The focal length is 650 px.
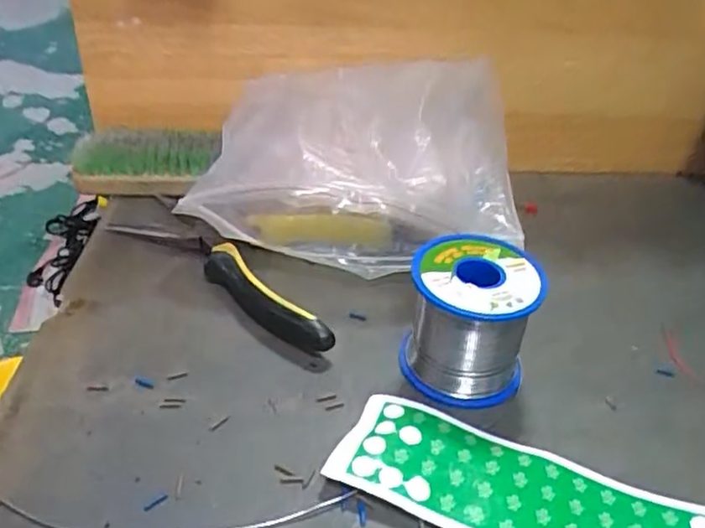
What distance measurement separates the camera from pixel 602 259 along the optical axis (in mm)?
448

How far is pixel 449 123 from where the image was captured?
424 millimetres

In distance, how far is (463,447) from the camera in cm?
30.5

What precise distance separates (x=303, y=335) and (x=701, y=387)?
220mm

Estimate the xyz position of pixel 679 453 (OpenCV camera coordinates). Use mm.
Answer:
(159, 93, 316)

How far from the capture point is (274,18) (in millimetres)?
470

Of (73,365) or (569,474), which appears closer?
(569,474)

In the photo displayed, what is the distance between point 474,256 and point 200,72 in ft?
0.91

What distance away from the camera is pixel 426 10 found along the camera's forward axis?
0.52m

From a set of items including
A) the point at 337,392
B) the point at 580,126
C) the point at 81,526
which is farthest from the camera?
the point at 580,126

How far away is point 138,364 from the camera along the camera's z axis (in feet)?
1.12

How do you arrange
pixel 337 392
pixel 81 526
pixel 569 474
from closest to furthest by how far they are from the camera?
pixel 81 526 < pixel 569 474 < pixel 337 392

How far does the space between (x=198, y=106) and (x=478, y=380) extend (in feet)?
1.05

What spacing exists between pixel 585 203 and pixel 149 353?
36.0 centimetres

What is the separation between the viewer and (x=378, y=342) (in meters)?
0.37

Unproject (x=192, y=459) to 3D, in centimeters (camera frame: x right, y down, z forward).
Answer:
(-7.4, 9.1, 30.0)

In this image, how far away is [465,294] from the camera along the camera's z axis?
1.027 feet

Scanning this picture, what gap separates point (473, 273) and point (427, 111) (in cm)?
14.6

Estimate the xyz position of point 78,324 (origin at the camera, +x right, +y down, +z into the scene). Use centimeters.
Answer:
(-15.5, 3.4, 36.7)

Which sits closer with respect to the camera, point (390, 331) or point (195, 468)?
point (195, 468)

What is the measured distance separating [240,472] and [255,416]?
0.106 ft

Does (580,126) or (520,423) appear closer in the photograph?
(520,423)

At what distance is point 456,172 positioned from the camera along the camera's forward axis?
406 mm
